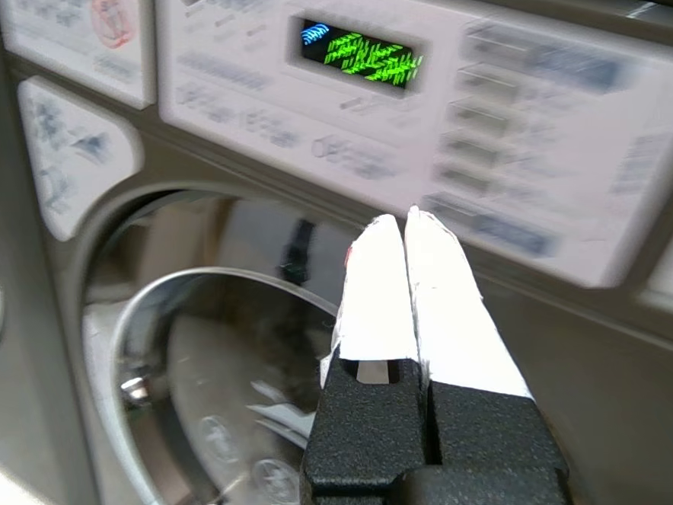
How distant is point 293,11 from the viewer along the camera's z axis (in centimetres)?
25.2

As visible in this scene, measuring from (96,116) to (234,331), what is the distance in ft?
0.649

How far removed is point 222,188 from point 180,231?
0.240ft

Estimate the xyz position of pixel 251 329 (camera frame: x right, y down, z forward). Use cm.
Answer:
(-6.8, 6.2, 39.9)

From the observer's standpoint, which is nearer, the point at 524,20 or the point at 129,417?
the point at 524,20

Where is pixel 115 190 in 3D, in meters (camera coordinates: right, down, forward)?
(-0.179, -0.051, 0.407)

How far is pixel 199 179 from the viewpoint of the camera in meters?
0.344

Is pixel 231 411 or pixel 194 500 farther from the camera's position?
pixel 194 500

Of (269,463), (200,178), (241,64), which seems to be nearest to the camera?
(241,64)

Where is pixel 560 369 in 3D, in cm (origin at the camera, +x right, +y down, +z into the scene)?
(12.0, 6.3, 25.7)

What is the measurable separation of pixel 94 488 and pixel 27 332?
35.4cm

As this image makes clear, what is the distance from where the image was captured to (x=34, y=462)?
91.2 centimetres

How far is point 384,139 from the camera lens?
25.5 centimetres

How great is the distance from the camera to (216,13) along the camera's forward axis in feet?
0.913

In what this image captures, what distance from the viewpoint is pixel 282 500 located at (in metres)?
0.471

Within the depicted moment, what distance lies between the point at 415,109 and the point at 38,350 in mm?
697

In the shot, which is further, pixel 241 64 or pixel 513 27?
pixel 241 64

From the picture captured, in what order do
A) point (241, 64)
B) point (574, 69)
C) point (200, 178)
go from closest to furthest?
point (574, 69), point (241, 64), point (200, 178)

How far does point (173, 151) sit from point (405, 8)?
196 millimetres

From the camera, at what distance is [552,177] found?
21.7cm

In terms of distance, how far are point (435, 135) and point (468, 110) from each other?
2.1 cm

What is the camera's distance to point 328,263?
1.036 feet

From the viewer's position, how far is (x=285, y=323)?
372 millimetres
